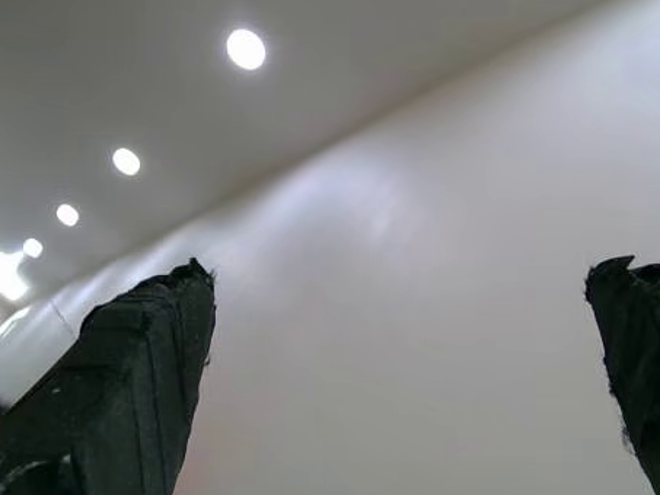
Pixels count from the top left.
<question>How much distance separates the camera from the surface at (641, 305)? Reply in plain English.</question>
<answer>Estimated at 86 millimeters.</answer>
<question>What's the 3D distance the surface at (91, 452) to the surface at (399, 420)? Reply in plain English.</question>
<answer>My estimate is 765 millimeters.</answer>
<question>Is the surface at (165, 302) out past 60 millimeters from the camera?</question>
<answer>yes</answer>
